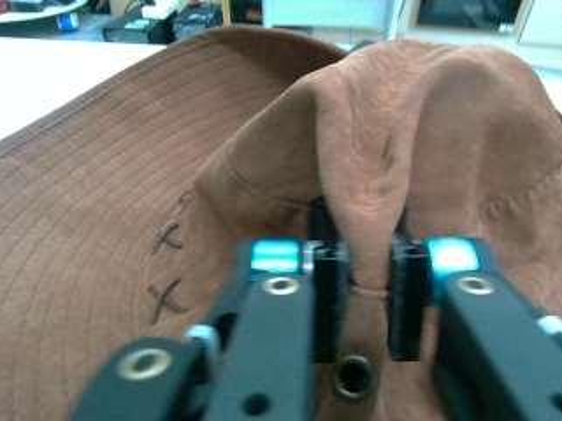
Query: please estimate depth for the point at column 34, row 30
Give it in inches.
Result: 96.7 inches.
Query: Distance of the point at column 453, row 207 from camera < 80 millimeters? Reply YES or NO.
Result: NO.
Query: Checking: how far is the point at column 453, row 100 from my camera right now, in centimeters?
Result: 11.8 centimeters.
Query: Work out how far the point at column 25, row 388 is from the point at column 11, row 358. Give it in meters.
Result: 0.014 meters.
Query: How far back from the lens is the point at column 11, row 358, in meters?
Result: 0.151 meters.
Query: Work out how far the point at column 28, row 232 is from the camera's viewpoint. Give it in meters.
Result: 0.188 meters.
